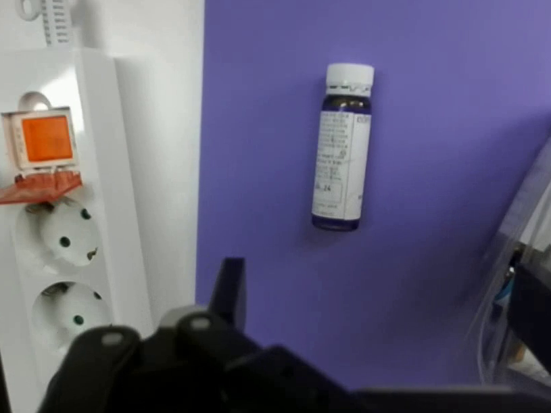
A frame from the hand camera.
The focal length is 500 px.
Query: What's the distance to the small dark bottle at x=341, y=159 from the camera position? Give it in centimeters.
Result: 22.8 cm
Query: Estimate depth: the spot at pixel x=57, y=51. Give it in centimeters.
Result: 21.9 cm
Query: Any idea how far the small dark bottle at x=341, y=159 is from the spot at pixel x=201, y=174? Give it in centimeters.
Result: 7.5 cm
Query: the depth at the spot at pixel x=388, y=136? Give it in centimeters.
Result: 24.7 cm
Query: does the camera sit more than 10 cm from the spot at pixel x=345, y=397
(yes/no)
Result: no
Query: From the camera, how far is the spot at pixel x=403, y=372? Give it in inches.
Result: 10.5 in
